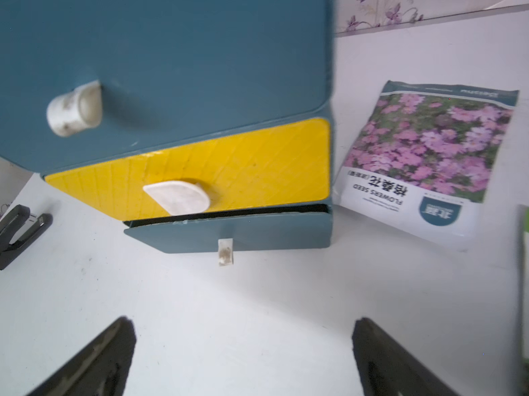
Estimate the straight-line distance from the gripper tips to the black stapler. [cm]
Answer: 43.2 cm.
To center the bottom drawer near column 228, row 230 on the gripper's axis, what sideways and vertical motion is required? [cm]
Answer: Left by 0.9 cm, down by 2.0 cm.
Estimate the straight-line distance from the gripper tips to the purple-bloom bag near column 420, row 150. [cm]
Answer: 23.7 cm.
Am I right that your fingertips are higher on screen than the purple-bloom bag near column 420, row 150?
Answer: No.
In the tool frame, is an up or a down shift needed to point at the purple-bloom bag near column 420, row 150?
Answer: Up.
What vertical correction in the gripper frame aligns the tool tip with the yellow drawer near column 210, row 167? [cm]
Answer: Up by 4.7 cm.
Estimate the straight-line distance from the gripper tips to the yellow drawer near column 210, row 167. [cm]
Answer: 7.6 cm.
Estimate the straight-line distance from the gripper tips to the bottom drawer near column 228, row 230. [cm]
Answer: 10.2 cm.
